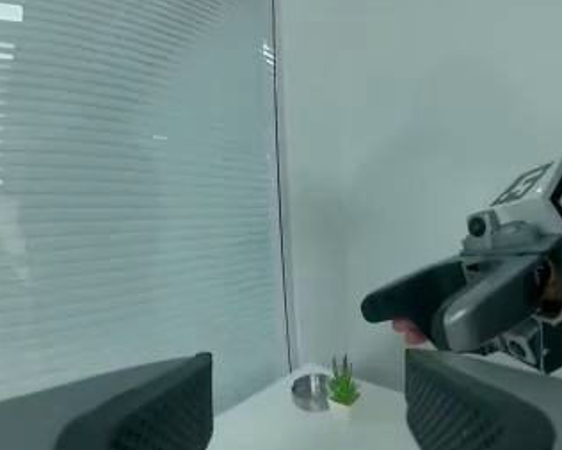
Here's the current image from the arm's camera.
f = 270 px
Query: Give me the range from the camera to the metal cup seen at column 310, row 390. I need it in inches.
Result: Somewhere near 21.1 inches.
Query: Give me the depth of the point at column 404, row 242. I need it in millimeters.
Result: Approximately 739 millimeters.
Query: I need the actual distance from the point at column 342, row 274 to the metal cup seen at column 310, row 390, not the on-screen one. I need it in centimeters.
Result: Best guess: 42.5 centimeters.
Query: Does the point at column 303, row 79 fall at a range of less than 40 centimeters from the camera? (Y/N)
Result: N
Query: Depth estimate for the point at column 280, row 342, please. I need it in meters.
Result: Estimated at 0.691 meters.
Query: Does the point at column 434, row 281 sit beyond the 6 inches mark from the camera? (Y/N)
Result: Y
